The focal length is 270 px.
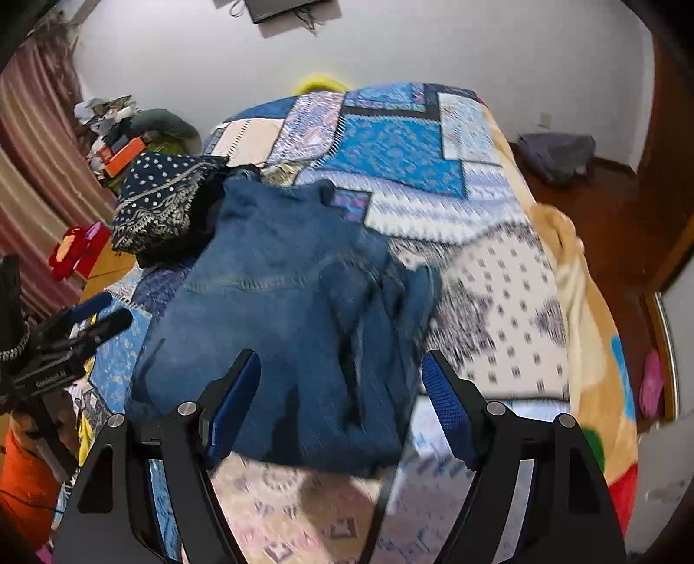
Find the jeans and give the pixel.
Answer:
[278, 304]

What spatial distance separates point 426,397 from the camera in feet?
0.53

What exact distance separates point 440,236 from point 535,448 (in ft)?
0.95

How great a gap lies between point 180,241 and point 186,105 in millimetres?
1480

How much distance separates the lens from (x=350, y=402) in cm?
16.0

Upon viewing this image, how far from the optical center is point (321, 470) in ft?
0.46

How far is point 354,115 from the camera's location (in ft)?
1.69

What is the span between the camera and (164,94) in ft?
3.52

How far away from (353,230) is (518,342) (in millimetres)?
180

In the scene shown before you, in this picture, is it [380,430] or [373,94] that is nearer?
[380,430]

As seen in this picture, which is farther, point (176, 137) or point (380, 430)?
point (176, 137)

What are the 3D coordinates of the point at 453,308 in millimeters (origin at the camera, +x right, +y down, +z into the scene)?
(97, 18, 215)

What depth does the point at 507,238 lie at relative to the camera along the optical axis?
24.0 centimetres

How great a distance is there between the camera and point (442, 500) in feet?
0.35

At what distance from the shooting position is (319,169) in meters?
0.41

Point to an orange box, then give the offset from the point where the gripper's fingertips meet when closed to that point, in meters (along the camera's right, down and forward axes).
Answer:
(126, 156), offset (-1.200, -0.773, 0.885)

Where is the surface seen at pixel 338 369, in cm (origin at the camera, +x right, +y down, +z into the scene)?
(0.0, 5.4, 17.1)

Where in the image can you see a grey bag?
(555, 156)

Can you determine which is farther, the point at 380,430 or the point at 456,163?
the point at 456,163

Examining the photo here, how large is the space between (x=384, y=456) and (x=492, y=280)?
0.17m
